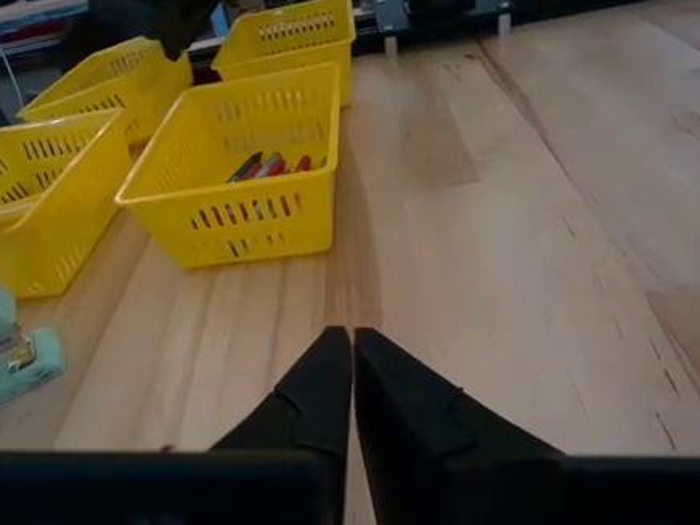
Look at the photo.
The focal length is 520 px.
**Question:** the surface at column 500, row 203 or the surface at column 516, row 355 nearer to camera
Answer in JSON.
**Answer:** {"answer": "surface at column 516, row 355"}

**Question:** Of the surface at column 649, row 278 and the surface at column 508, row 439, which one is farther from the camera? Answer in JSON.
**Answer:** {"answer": "surface at column 649, row 278"}

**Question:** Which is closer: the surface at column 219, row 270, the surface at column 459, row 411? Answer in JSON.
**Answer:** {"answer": "surface at column 459, row 411"}

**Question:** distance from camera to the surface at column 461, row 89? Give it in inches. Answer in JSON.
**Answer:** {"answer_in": 16.7}

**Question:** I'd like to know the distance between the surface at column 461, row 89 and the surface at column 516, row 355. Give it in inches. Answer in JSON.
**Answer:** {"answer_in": 10.8}

